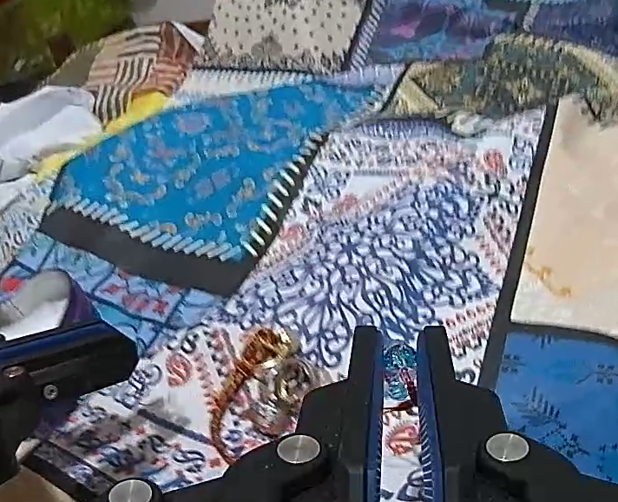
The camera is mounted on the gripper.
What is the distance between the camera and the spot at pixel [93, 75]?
~1112 millimetres
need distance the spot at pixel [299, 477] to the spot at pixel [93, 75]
~1226 millimetres
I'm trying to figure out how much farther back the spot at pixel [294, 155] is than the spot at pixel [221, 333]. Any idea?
~147 millimetres
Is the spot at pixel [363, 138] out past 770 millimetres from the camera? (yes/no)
no
